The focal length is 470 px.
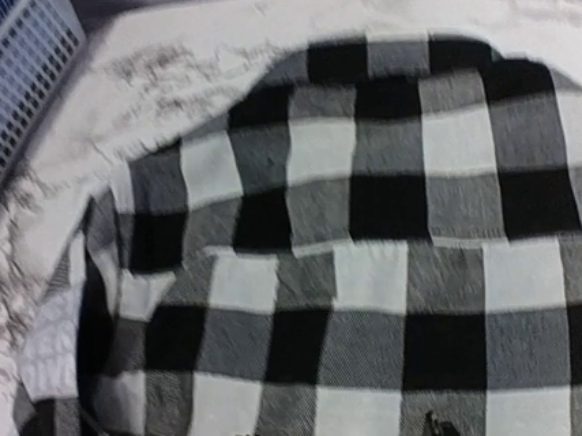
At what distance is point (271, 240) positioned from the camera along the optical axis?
26.4 cm

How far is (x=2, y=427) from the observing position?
0.972 feet

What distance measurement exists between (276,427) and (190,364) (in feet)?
0.208

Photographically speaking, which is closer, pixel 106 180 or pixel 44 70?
pixel 106 180

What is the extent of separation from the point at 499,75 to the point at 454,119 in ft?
0.122

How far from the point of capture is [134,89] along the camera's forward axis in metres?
0.377

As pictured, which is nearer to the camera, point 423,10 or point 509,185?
point 509,185

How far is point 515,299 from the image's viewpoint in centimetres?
20.4

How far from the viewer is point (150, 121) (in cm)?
35.1

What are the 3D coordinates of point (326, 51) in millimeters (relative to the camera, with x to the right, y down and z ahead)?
(21, -105, 283)

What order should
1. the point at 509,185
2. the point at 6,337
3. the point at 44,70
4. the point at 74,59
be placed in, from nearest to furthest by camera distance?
the point at 509,185 → the point at 6,337 → the point at 44,70 → the point at 74,59

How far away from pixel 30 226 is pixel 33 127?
0.382ft

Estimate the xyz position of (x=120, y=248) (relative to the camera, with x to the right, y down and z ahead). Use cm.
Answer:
(-11.0, 2.0, 29.0)

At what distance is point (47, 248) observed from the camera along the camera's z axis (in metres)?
0.343

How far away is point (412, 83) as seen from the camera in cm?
26.2

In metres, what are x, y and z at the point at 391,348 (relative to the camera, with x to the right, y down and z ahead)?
(0.048, 0.062, 0.214)

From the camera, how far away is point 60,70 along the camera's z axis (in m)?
0.407

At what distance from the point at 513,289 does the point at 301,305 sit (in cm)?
10.7

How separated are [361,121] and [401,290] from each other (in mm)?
101

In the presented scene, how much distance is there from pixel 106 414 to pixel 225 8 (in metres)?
0.327

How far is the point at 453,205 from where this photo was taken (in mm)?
229

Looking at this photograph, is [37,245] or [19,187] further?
[19,187]

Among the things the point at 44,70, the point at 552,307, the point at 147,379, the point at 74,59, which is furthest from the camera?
the point at 74,59
